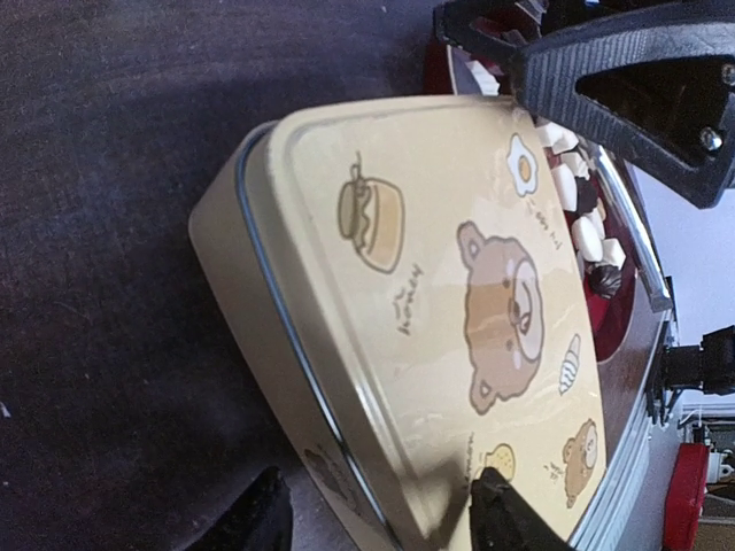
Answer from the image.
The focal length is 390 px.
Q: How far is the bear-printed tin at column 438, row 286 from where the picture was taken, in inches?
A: 4 inches.
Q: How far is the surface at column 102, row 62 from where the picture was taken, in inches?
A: 4 inches.
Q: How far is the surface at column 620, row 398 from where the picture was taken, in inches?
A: 13 inches.
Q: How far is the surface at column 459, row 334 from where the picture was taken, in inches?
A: 4 inches.
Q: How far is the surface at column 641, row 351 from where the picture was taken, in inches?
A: 16 inches.
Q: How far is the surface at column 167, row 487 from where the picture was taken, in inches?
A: 4 inches.
